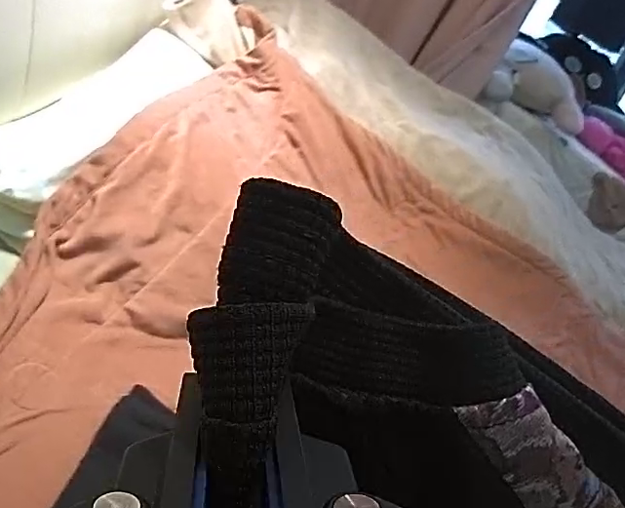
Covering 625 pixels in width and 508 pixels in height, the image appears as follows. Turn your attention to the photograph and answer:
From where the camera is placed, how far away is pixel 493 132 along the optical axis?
1384 mm

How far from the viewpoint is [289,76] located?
929 mm

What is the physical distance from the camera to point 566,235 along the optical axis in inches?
50.09

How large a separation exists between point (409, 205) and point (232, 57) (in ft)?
1.36

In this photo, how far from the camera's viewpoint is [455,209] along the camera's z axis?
1.09 metres

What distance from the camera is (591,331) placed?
111.6 cm

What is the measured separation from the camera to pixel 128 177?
0.58m

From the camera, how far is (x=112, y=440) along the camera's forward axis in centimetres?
42.3

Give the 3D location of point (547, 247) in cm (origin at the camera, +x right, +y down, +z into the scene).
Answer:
(48.3, -1.0, 116.4)

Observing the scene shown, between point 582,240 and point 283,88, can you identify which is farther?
point 582,240

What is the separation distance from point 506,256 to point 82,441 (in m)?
0.89

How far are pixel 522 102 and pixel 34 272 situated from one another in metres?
1.52

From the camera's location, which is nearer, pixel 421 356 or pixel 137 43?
pixel 421 356

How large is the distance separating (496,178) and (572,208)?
0.45 metres

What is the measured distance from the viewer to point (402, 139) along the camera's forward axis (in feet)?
3.62

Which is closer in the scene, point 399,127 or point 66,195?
point 66,195

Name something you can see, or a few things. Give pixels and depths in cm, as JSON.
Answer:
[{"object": "bed", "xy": [187, 231], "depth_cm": 61.3}, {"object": "black knit garment", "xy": [407, 348], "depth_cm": 14.1}]

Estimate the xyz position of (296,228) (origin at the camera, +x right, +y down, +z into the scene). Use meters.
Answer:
(-0.003, -0.005, 0.117)
